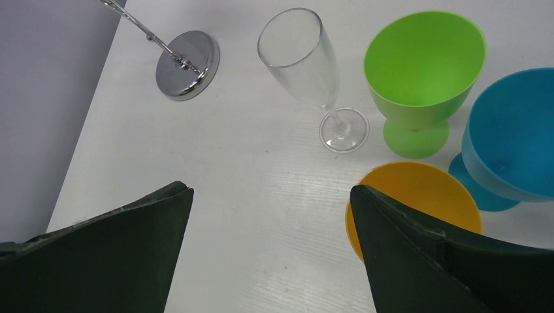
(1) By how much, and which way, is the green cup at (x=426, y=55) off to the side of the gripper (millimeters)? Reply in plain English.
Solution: The arm's lateral step to align the jaws with the green cup at (x=426, y=55) is 135 mm right.
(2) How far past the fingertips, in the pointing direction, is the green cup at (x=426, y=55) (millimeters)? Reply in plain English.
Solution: Projected onto the approach axis, the distance from the fingertips to the green cup at (x=426, y=55) comes to 144 mm.
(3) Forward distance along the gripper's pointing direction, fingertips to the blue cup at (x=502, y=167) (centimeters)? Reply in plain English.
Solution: The approach-axis offset between the TCP and the blue cup at (x=502, y=167) is 7.8 cm.
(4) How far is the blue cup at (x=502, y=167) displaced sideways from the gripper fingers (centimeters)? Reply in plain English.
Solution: Compared with the fingertips, the blue cup at (x=502, y=167) sits off to the side by 21.7 cm right.
